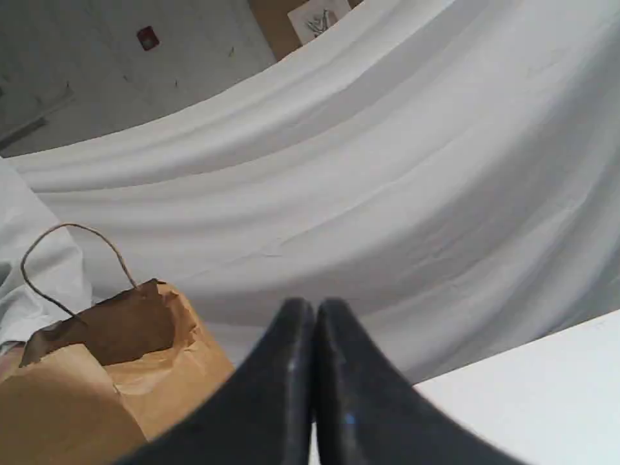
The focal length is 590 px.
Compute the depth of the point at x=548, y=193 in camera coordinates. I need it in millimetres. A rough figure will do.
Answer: 1050 mm
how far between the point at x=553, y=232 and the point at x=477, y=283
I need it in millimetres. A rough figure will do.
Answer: 161 mm
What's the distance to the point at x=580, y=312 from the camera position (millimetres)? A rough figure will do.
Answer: 1074 mm
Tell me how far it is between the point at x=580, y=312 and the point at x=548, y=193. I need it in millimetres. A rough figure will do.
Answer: 226 mm
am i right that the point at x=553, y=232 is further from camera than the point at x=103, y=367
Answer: Yes
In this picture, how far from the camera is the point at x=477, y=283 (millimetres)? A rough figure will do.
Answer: 1083 mm
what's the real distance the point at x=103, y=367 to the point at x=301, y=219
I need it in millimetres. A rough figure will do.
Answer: 817 mm
